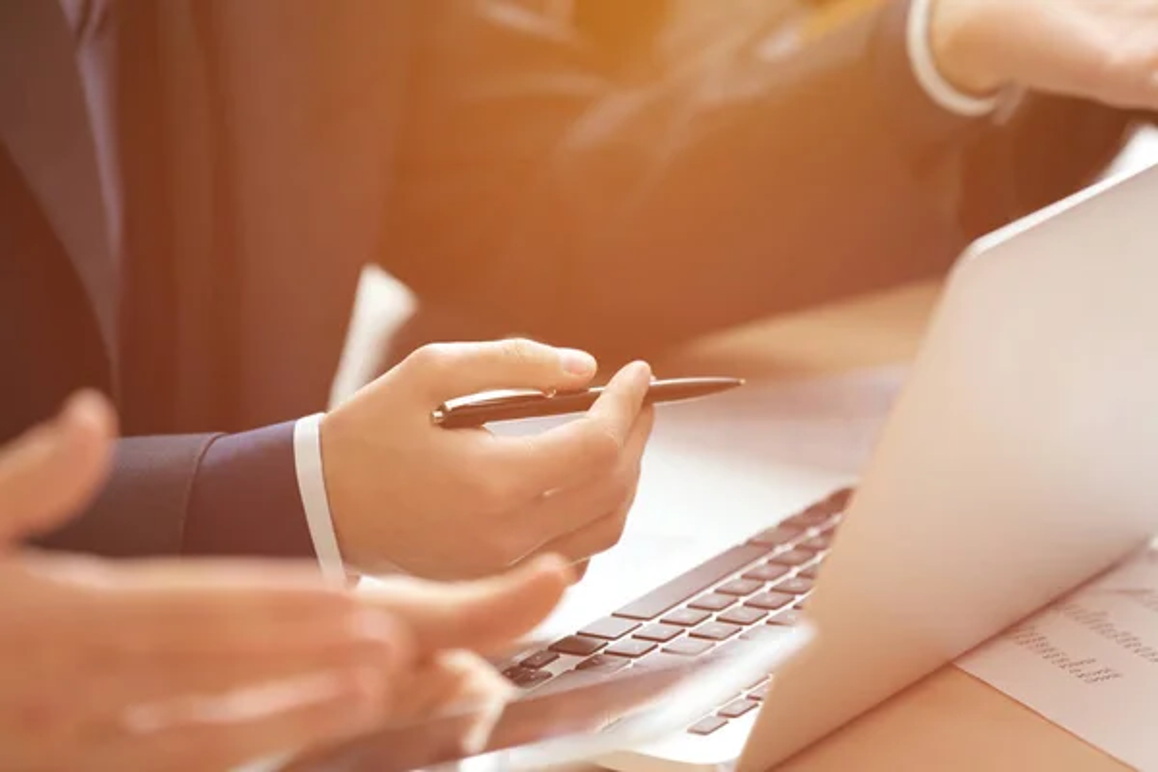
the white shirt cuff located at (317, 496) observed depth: 92.4 cm
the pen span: 13.8 cm
